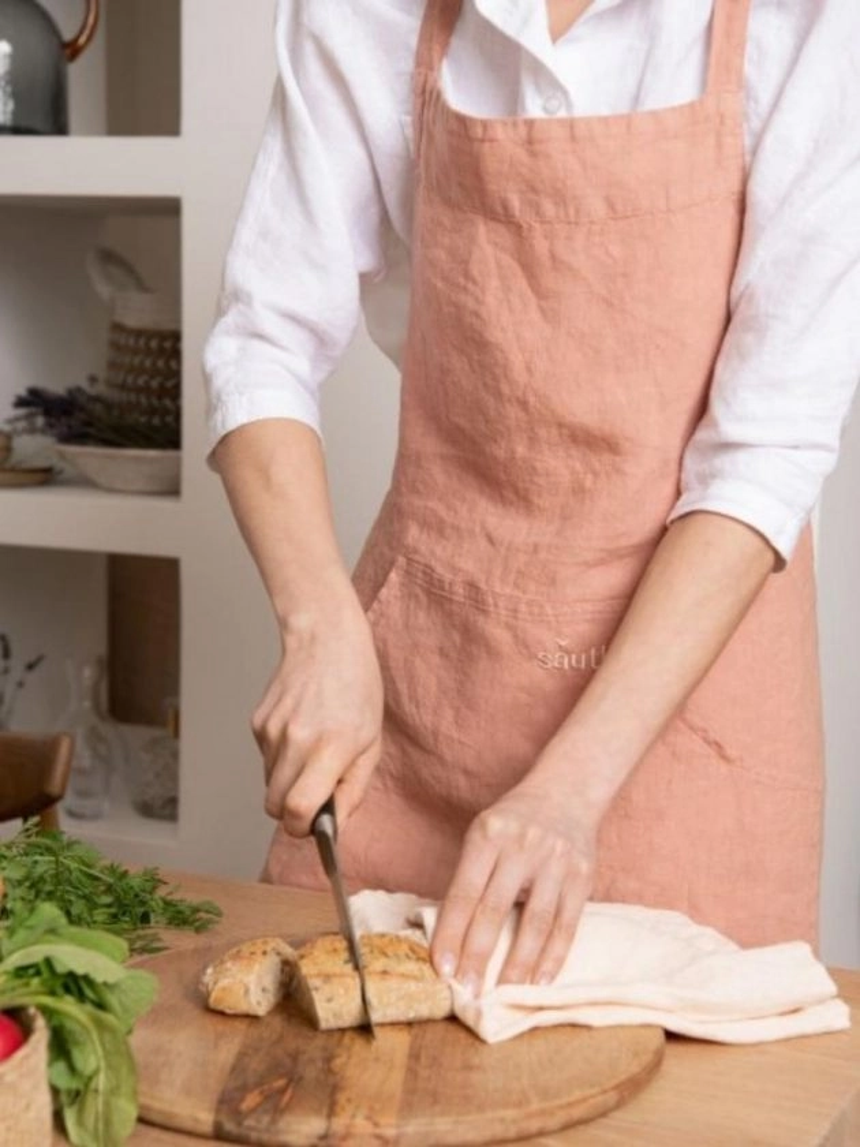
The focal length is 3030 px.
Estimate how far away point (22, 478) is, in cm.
366.5
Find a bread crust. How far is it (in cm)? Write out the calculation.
Pixel: (329, 979)
Edges: (201, 976), (449, 987)
Span in the image = √((449 − 201)² + (987 − 976)²) = 248 px
Real span ≈ 17.1 cm
Depth = focal length × real span ÷ span in the image = 3030 × 17.1 ÷ 248 = 208.9 cm
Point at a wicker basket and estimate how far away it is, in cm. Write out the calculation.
Pixel: (145, 359)
Edges: (138, 291), (152, 426)
Span in the image = √((152 − 138)² + (426 − 291)²) = 136 px
Real span ≈ 16.2 cm
Depth = focal length × real span ÷ span in the image = 3030 × 16.2 ÷ 136 = 360.9 cm
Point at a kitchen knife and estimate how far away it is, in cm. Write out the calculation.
Pixel: (339, 892)
Edges: (322, 807), (374, 1037)
Span in the image = √((374 − 322)² + (1037 − 807)²) = 236 px
Real span ≈ 17.0 cm
Depth = focal length × real span ÷ span in the image = 3030 × 17.0 ÷ 236 = 218.3 cm
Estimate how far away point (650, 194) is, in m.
2.386
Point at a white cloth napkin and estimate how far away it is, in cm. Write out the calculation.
Pixel: (638, 976)
Edges: (359, 931), (847, 1005)
Span in the image = √((847 − 359)² + (1005 − 931)²) = 494 px
Real span ≈ 34.7 cm
Depth = focal length × real span ÷ span in the image = 3030 × 34.7 ÷ 494 = 212.8 cm
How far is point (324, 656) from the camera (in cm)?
232.4
